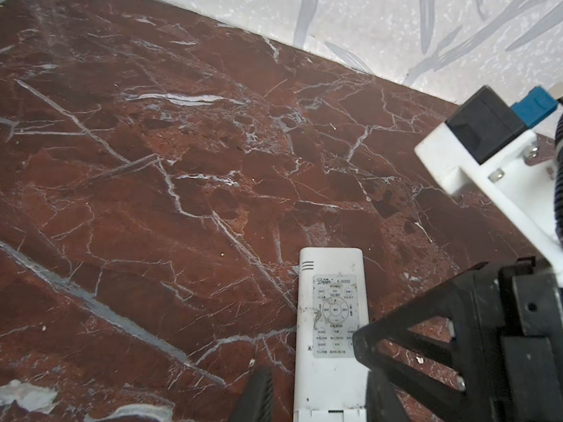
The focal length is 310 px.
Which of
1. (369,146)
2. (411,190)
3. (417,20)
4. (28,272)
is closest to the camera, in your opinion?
(28,272)

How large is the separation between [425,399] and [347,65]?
0.512 metres

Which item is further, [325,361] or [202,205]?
[202,205]

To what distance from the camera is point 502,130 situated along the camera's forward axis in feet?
0.421

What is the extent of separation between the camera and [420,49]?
49.7 centimetres

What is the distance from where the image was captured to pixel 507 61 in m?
0.483

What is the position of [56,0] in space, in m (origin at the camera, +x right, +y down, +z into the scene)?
(-0.273, -0.243, 0.425)

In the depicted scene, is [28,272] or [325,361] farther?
[28,272]

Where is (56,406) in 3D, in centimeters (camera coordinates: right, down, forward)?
(-12.7, 10.6, 19.9)

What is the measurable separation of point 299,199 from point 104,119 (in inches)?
8.03

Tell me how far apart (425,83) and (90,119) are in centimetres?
50.8

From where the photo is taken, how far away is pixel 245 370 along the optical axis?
0.223m

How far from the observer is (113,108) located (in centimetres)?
34.0

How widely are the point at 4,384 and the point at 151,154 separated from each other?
0.615 feet

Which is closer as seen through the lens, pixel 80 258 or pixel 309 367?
pixel 309 367

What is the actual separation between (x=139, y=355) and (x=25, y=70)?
0.984ft

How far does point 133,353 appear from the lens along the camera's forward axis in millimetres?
220

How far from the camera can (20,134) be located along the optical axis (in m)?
0.301

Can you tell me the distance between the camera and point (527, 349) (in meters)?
0.101

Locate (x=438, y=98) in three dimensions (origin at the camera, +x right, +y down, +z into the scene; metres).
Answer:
(0.273, -0.183, 0.506)

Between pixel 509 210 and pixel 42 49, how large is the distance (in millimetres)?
458

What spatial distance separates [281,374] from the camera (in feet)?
0.738

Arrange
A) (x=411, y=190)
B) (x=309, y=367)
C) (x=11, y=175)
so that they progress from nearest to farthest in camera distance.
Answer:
(x=309, y=367), (x=11, y=175), (x=411, y=190)
